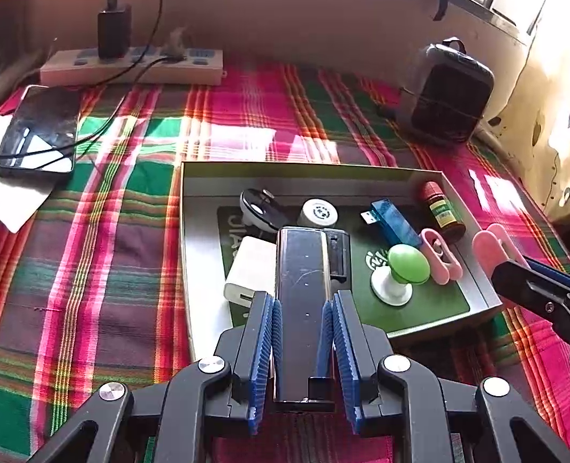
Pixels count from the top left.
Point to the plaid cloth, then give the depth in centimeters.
x=32, y=308, 16 centimeters
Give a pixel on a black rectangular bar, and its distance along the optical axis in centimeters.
x=301, y=281, 13 centimeters
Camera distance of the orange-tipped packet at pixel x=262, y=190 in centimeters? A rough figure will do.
orange-tipped packet not visible
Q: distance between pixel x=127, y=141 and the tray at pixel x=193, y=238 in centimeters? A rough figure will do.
14
